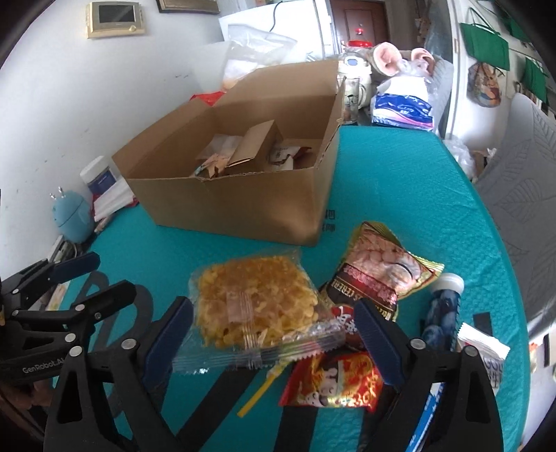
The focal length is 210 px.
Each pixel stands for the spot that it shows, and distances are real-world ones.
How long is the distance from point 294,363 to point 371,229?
118 millimetres

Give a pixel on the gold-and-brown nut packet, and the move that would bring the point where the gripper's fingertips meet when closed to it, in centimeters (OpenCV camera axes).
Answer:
(379, 268), offset (6.9, -1.6, -0.1)

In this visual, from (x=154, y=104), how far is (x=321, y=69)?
543 millimetres

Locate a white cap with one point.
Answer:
(449, 282)

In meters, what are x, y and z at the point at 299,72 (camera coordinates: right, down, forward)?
(0.055, -0.349, 0.352)

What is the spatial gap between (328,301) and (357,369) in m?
0.051

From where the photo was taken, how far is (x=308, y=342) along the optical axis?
0.114 metres

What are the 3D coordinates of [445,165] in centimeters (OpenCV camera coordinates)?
(27.4, -11.5, 24.5)

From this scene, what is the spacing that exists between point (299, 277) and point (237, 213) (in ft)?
0.277

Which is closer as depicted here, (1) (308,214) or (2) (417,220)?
(1) (308,214)

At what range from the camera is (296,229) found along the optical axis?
187mm

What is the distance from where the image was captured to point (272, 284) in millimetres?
135

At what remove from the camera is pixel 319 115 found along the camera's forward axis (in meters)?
0.301

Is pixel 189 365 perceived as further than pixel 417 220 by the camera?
No

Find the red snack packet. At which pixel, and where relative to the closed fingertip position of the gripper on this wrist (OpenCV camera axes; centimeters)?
[330, 384], offset (3.2, 4.8, -3.1)

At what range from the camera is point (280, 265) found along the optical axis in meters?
0.153

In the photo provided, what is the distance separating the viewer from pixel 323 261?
7.51 inches

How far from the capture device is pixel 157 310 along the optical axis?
0.606ft

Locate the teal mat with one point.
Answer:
(400, 181)

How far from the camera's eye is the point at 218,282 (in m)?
0.140

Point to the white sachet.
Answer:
(483, 348)

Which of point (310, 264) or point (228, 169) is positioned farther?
point (228, 169)
